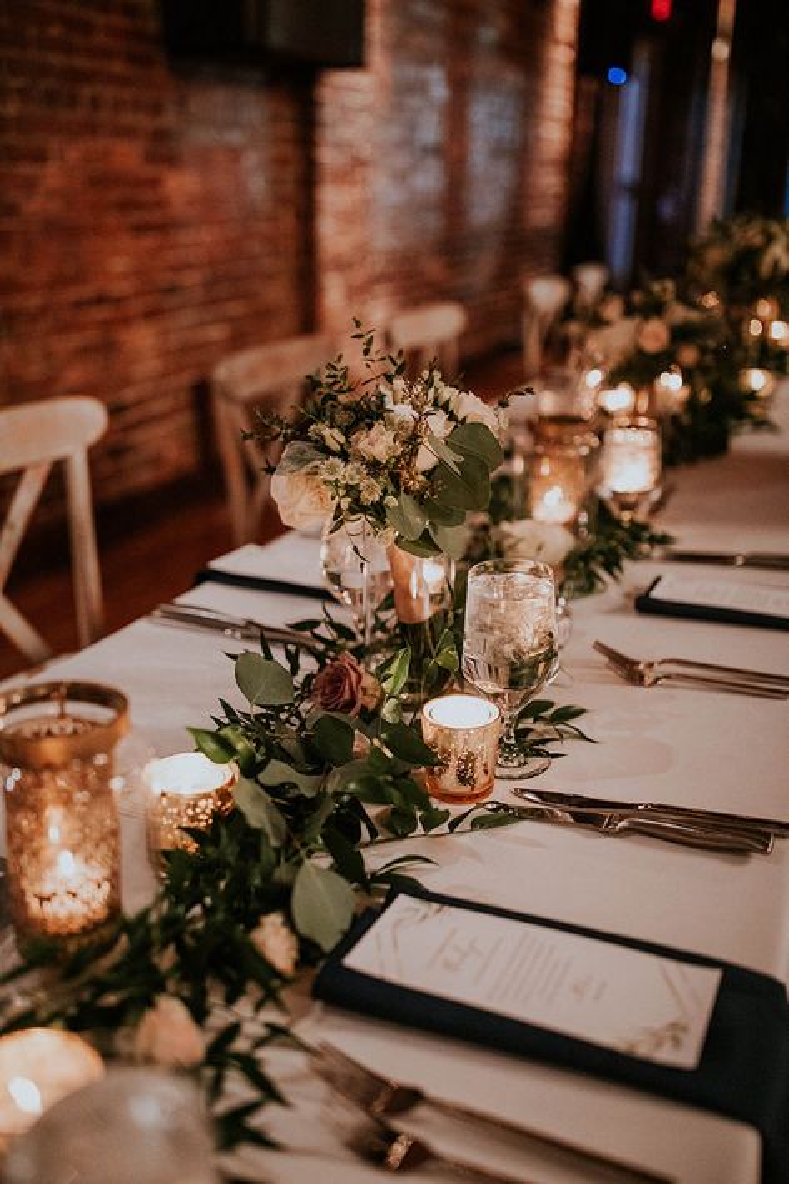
[request] The length of the glass candle holder at (461, 746) is what?
[reply] 0.073 m.
[request] wondering how long the wine glass at (510, 645) is
[reply] 0.152 m.
[request] Could a parallel gripper set to 0.04 m close around the wine glass at (510, 645)? Write 1 for yes and 0 for no.
[reply] 0
[request] Which has the larger distance to the camera, the glass candle holder at (461, 746) or the menu card at (543, 978)?
[reply] The glass candle holder.
[request] Measure how far the wine glass at (510, 645) and the glass candle holder at (461, 746) are from each other.
[reply] 0.090 m.
[request] ok so the wine glass at (510, 645) and the navy blue napkin at (260, 583), which one is further away from the camera in this shot
[reply] The navy blue napkin.
